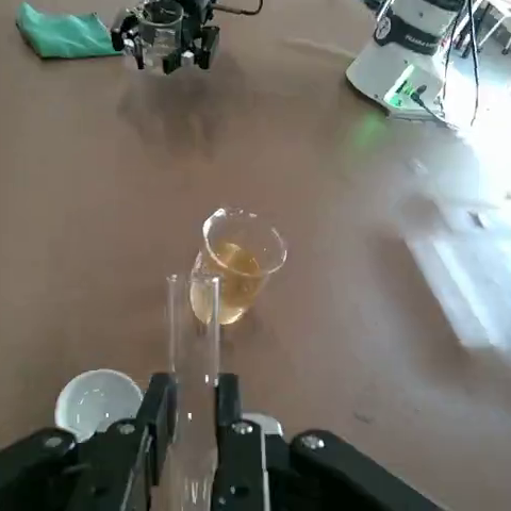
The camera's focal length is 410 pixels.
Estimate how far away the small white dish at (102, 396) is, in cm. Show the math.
Actual size ≈ 6.4 cm
Edges: (55, 420), (134, 382)
Size in the image = sqrt((134 - 55)^2 + (420 - 382)^2) = 88 px
Depth = focal length * actual size / size in the image = 410 * 6.4 / 88 = 29.8 cm
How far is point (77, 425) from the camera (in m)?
0.311
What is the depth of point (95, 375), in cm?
33.7
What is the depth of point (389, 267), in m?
0.553
